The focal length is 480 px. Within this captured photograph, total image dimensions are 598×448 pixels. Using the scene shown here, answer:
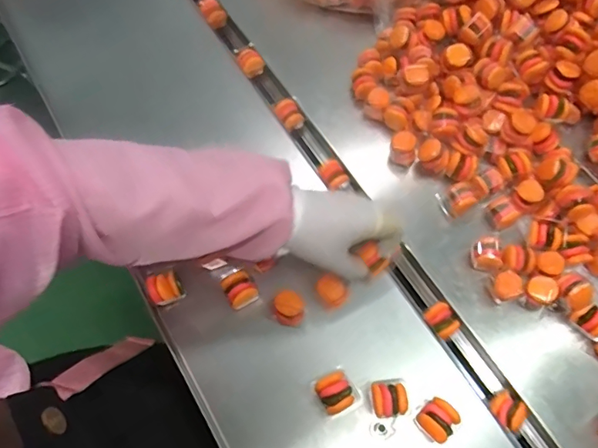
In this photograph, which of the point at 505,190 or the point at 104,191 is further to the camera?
the point at 505,190

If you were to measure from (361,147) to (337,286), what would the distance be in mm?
197

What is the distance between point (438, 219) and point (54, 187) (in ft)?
1.282

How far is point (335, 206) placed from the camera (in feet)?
1.410

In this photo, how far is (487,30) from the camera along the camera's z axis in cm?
55.5

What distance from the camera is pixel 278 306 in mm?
469

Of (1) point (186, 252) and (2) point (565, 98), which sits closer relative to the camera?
(1) point (186, 252)

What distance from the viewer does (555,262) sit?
48.8 cm

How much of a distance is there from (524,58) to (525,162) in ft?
0.414

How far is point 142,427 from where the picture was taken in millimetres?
418

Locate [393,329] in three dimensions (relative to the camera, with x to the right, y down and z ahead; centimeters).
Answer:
(9.7, 10.9, 49.1)

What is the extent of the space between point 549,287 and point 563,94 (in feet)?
0.744

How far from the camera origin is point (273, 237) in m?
0.401

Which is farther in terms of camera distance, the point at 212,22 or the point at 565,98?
the point at 212,22

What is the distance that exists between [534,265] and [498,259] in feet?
0.123

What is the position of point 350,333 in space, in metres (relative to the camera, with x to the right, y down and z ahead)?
(0.053, 0.114, 0.494)

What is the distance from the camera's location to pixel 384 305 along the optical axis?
0.490m

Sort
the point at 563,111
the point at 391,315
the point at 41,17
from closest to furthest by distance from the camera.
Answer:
the point at 391,315, the point at 563,111, the point at 41,17

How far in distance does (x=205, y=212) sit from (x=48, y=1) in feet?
3.944

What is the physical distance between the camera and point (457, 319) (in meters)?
0.485

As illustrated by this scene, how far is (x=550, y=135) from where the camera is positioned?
0.540 meters

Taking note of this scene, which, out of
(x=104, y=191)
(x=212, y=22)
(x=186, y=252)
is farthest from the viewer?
(x=212, y=22)

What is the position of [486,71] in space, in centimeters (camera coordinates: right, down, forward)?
(21.6, -17.5, 54.9)
